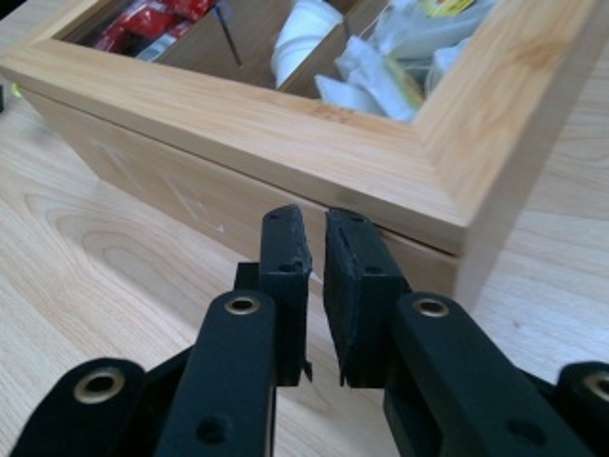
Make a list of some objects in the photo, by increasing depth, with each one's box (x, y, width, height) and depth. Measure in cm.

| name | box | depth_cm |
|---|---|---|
| clear plastic bag | [424, 38, 46, 57] | 13.7 |
| clear plastic bag | [335, 36, 87, 86] | 14.4 |
| clear plastic bag | [369, 0, 126, 59] | 16.1 |
| white paper cup | [270, 36, 52, 52] | 20.5 |

